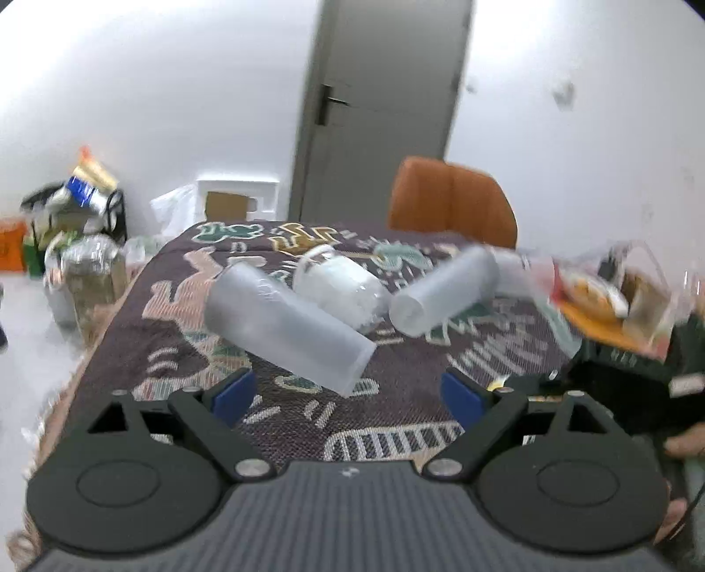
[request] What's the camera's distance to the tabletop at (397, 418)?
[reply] I'd estimate 28 centimetres.
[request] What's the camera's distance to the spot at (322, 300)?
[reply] I'd estimate 36 centimetres.
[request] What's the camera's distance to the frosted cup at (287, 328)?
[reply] I'd estimate 28 centimetres.
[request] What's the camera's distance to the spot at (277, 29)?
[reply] I'd estimate 124 centimetres.
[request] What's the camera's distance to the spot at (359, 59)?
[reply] I'd estimate 143 centimetres.
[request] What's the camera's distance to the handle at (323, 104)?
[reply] I'd estimate 153 centimetres.
